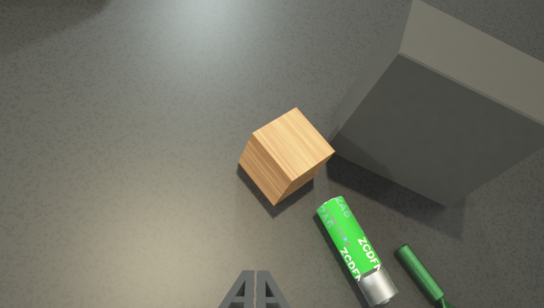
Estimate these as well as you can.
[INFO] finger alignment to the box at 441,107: 3 inches to the right, 2 inches up
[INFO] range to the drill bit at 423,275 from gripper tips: 4 inches
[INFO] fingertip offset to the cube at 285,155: 0 inches to the right, 1 inch up, 2 inches forward
